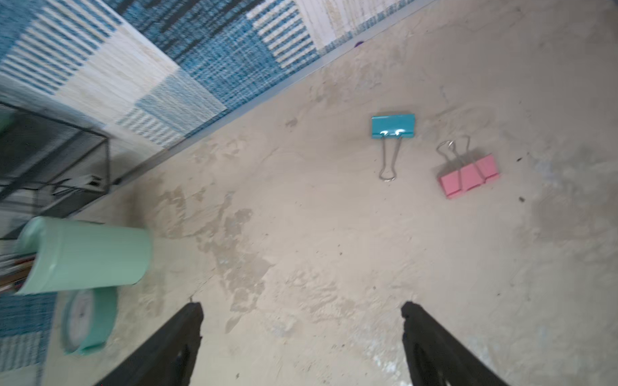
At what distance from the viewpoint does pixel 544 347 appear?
0.674ft

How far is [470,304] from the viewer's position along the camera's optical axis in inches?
9.12

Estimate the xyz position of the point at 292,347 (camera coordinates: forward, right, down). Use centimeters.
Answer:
(29.3, -2.2, 18.4)

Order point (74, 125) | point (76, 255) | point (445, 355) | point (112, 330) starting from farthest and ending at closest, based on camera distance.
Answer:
point (112, 330) → point (74, 125) → point (76, 255) → point (445, 355)

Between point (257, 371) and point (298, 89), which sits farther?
point (298, 89)

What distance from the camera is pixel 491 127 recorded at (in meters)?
0.259

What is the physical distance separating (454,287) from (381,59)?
0.962ft

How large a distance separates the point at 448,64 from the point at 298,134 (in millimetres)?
218

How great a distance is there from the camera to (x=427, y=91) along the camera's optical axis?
297mm

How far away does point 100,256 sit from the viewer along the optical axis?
0.376 m

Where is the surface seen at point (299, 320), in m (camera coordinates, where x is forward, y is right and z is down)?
(0.297, -0.013, 0.154)

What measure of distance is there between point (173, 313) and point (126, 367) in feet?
1.330

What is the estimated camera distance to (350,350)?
0.265 meters

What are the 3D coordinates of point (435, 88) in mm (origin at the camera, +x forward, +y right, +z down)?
(294, 161, -124)

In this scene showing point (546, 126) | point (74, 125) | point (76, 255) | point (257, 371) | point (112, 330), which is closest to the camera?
point (546, 126)

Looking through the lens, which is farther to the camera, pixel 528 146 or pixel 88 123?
pixel 88 123

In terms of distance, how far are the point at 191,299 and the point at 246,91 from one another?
37.0cm

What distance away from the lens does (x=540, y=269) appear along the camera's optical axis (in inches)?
8.55

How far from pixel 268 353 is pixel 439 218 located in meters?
0.267

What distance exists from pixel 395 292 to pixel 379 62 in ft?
0.963

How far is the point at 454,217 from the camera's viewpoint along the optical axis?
9.99 inches

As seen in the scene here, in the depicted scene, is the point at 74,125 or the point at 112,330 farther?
the point at 112,330

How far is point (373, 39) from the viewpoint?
34.9 cm
